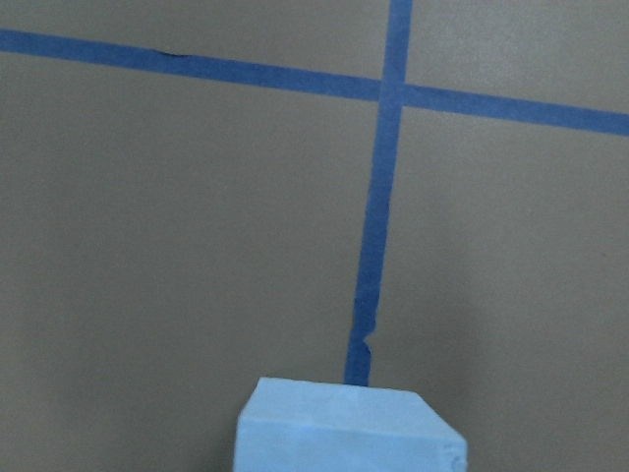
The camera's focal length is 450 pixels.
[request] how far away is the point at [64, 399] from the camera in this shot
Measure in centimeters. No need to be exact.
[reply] 17
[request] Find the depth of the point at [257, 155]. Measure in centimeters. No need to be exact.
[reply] 19
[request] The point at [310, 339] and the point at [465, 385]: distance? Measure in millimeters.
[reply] 63
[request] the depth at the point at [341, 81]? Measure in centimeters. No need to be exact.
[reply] 19
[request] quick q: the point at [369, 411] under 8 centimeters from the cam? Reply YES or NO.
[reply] NO
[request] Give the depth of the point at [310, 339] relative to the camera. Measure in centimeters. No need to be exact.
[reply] 18
